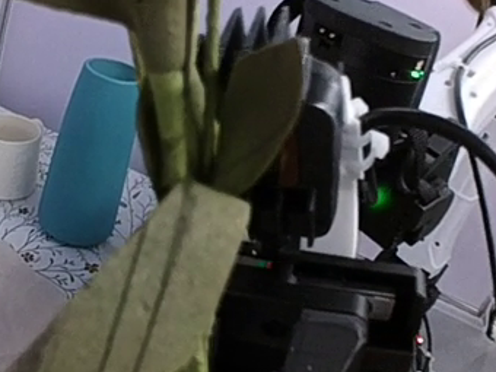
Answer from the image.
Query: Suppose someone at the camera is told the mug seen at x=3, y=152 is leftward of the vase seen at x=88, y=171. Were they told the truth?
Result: Yes.
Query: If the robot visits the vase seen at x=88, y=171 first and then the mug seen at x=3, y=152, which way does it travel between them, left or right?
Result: Left.
